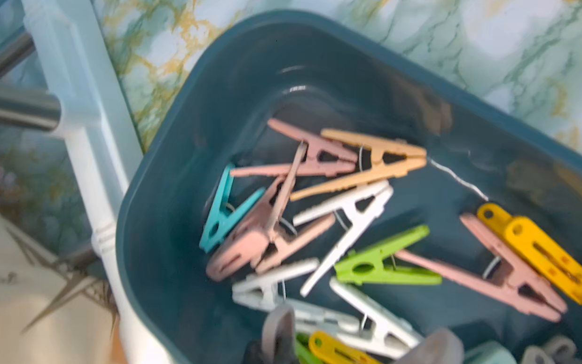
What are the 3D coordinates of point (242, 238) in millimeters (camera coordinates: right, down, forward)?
(-29, 30, 180)

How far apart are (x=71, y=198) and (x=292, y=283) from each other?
18.8 centimetres

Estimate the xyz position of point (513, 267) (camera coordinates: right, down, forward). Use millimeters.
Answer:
(106, 39, 168)

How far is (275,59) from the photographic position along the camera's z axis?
0.570 ft

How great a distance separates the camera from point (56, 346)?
0.140 metres

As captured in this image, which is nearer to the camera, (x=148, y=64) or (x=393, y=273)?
(x=393, y=273)

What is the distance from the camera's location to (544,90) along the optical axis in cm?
18.3

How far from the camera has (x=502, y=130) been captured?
12.6cm

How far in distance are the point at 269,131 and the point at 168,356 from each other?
0.138 m

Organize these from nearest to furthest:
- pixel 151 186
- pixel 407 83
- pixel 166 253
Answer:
pixel 407 83, pixel 151 186, pixel 166 253

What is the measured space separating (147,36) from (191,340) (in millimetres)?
199

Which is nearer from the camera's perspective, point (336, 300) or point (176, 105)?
point (176, 105)

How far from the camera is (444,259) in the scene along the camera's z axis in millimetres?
184

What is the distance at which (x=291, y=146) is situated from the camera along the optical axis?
0.199 metres

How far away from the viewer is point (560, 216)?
16.0cm

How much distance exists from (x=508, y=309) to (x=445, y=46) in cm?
13.6

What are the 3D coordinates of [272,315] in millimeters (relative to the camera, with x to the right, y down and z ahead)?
(-6, 38, 98)

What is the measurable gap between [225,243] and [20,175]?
0.204m

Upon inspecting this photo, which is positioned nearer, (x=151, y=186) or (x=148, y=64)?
(x=151, y=186)

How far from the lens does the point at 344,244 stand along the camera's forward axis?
184 mm

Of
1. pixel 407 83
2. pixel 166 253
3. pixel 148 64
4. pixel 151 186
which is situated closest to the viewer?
pixel 407 83

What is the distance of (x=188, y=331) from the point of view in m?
0.164

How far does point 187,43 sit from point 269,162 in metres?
0.103
